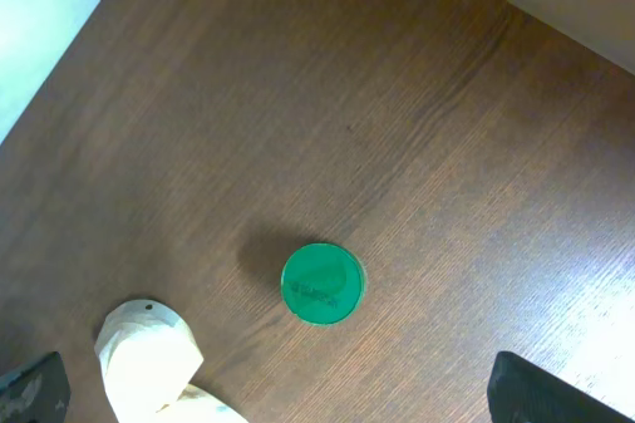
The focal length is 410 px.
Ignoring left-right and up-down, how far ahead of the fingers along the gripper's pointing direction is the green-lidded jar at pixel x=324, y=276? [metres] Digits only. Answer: 0.209
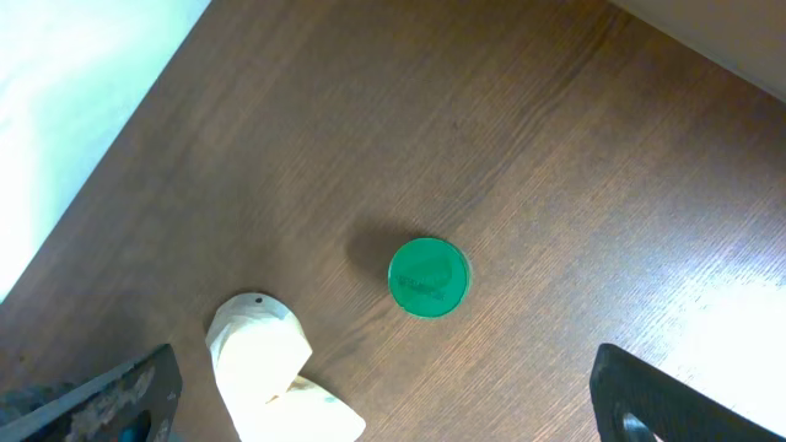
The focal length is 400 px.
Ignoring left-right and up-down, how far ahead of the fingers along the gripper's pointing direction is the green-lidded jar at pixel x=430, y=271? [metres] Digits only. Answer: 0.208
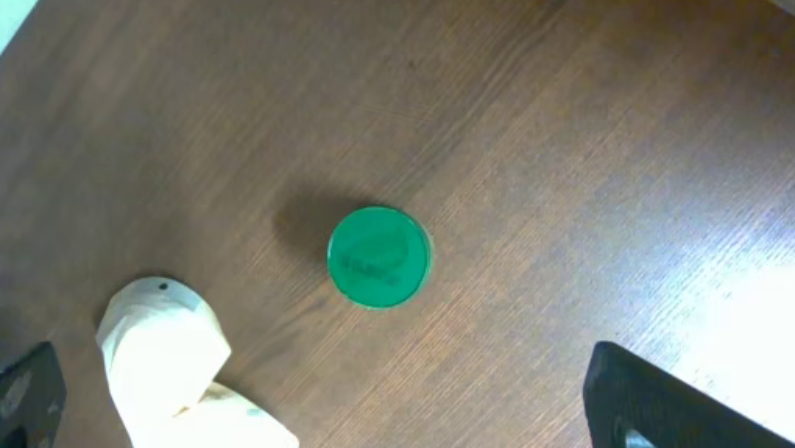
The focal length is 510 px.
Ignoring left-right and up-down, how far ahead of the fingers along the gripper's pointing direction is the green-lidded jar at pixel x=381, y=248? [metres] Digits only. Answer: 0.209
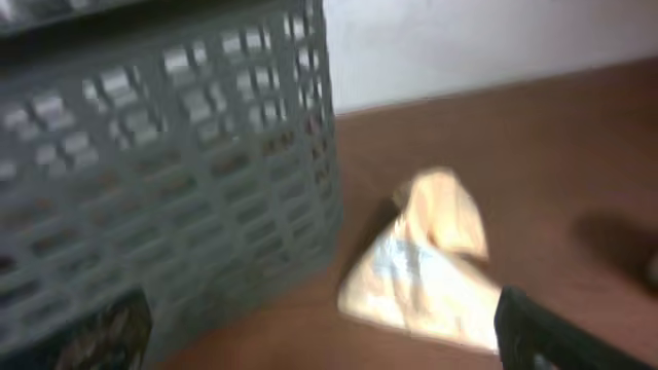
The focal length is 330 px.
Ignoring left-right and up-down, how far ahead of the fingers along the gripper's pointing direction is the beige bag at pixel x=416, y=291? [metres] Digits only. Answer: 0.134
